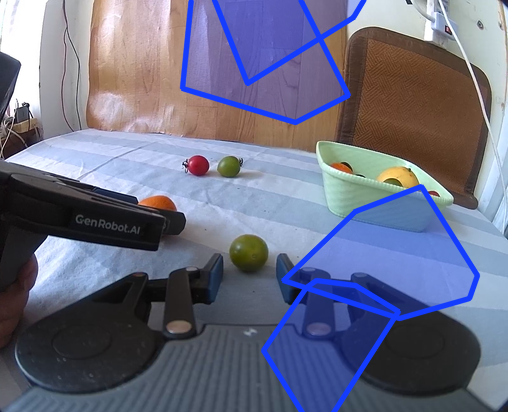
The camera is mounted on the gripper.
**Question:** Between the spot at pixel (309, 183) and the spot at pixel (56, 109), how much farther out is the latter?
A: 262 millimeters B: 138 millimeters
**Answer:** A

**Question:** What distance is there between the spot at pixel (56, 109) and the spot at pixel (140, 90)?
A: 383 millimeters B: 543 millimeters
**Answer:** A

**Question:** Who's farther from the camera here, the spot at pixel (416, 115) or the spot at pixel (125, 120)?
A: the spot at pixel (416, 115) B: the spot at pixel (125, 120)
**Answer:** B

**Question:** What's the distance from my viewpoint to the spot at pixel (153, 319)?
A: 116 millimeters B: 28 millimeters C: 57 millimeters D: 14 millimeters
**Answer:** A

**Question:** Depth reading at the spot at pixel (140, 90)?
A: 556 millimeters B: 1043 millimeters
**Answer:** A

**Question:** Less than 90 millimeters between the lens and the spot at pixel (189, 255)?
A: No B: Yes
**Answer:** A

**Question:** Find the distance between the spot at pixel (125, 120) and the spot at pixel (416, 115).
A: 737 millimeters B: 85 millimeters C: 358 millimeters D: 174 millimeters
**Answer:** A

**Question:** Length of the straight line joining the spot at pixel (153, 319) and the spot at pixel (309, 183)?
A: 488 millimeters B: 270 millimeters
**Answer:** B

